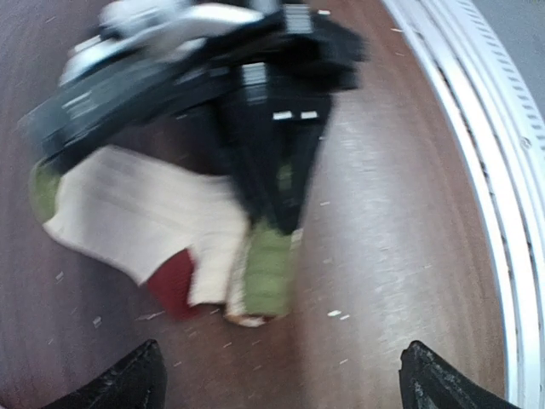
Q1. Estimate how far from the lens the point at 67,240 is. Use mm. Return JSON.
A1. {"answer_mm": 173}

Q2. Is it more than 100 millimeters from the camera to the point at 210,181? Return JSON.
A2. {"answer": true}

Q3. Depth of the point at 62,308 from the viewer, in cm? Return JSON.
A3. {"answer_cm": 16.4}

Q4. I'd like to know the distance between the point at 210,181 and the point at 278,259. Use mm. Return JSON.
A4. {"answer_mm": 71}

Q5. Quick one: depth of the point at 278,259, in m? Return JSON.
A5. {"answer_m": 0.145}

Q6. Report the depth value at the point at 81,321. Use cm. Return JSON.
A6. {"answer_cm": 16.2}

